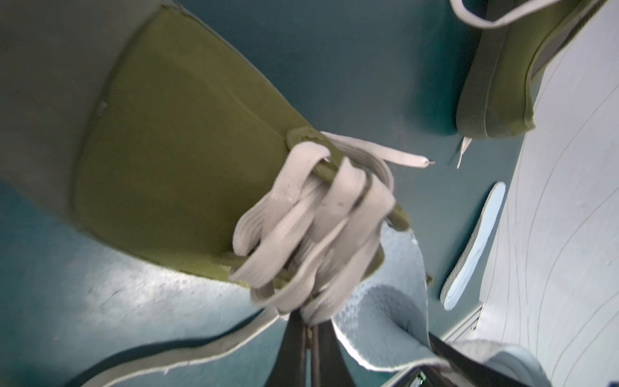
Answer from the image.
- the spot at pixel (x=240, y=302) depth (from camera): 16.4 centimeters
- camera-to-spot at pixel (x=412, y=47) distance: 19.7 centimeters
- farthest of the spot at pixel (x=373, y=126) and the spot at pixel (x=290, y=94): the spot at pixel (x=373, y=126)
- the spot at pixel (x=96, y=252) range from camera: 11.0 centimeters
- the spot at pixel (x=438, y=27) distance from viewpoint: 21.1 centimeters
- the spot at pixel (x=299, y=40) z-depth: 14.1 centimeters
